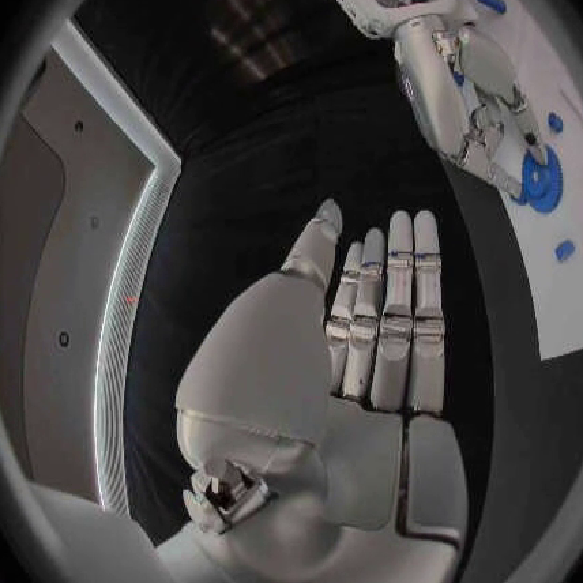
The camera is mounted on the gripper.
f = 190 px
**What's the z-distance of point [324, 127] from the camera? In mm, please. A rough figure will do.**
889

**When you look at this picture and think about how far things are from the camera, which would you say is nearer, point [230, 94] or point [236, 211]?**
point [236, 211]

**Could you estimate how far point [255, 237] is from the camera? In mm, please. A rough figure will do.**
819

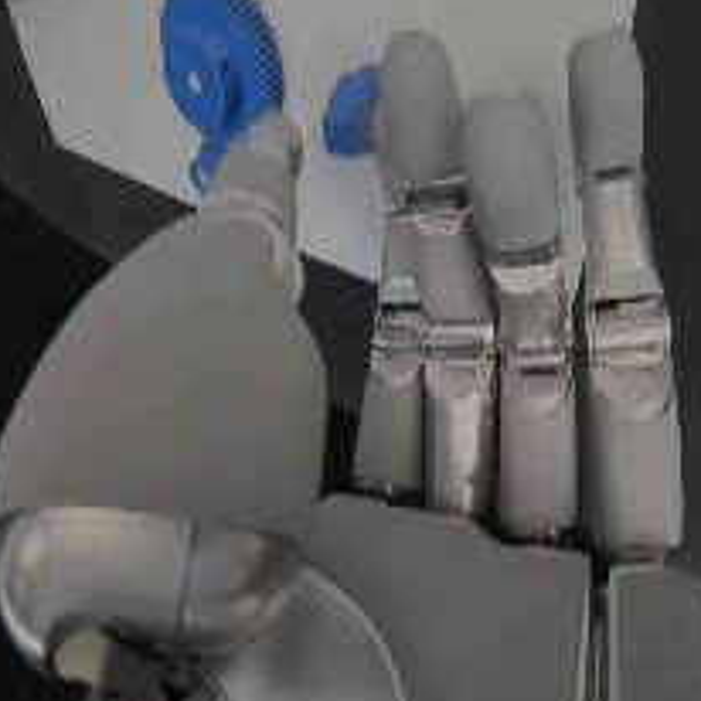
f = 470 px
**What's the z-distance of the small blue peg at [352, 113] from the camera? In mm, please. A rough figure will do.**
136

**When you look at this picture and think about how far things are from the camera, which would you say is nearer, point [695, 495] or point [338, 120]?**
point [338, 120]

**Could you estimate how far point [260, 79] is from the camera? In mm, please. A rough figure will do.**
159

